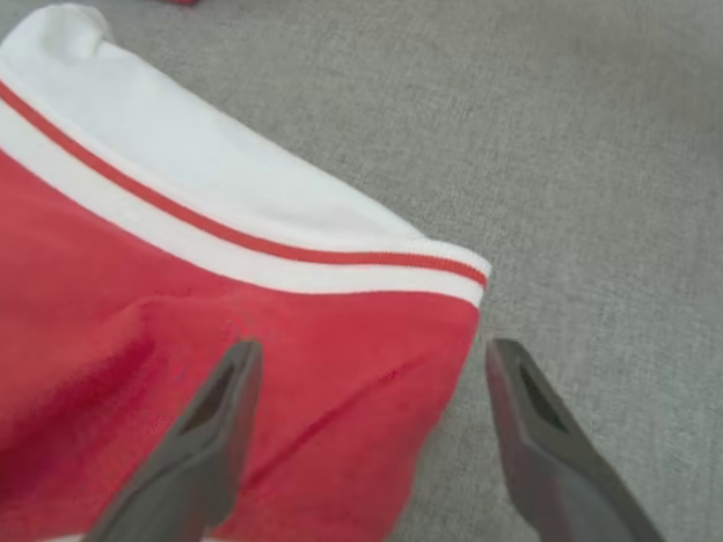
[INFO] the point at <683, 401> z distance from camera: 146 mm
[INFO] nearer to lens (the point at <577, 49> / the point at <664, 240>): The point at <664, 240>
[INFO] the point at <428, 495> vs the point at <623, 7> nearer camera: The point at <428, 495>
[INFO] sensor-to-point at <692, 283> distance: 164 mm
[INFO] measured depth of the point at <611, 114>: 191 mm
